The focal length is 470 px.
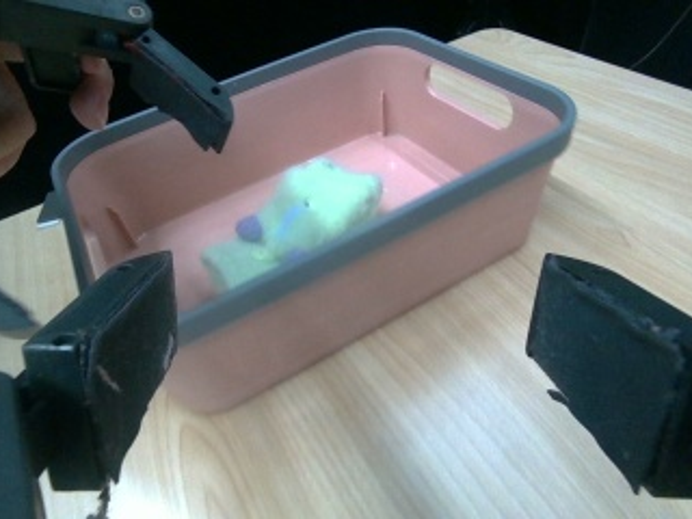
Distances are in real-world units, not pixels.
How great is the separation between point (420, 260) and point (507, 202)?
5.7cm

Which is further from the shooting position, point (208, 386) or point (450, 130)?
point (450, 130)

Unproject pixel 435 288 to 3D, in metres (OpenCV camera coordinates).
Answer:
(0.052, 0.017, 0.282)

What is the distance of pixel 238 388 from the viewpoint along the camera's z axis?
234 mm

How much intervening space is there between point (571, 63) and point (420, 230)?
35.7 centimetres

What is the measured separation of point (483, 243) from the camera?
0.276 metres

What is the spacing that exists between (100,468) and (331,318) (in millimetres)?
178

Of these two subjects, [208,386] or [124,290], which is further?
[208,386]

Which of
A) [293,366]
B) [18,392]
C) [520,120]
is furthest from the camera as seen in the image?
[520,120]

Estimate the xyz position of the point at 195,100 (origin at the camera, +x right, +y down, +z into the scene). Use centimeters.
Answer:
(-4.8, -5.1, 14.6)

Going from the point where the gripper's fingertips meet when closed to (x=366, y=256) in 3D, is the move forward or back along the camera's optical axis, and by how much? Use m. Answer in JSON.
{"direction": "forward", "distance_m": 0.106}

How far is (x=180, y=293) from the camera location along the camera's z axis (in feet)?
1.007

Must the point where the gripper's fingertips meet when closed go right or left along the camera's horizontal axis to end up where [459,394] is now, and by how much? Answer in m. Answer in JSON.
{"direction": "right", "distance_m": 0.058}

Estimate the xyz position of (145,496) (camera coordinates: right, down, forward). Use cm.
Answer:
(-9.6, 11.4, 21.8)

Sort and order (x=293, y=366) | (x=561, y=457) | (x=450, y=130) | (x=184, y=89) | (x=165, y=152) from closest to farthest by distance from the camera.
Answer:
(x=184, y=89)
(x=561, y=457)
(x=293, y=366)
(x=165, y=152)
(x=450, y=130)

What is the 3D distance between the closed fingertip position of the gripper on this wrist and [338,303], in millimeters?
122

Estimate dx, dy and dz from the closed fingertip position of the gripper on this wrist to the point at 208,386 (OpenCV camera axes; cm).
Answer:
(-6.5, 5.5, 10.9)

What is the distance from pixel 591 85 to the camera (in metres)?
0.446

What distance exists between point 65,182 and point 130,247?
74mm

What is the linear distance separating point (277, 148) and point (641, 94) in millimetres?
319

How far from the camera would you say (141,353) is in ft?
0.248

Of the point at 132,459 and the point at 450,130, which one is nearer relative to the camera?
the point at 132,459

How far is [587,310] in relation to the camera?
82 mm

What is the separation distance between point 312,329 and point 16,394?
0.180 m

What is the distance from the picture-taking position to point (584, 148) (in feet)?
1.242

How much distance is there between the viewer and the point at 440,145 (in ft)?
1.214

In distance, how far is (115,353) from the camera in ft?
0.218
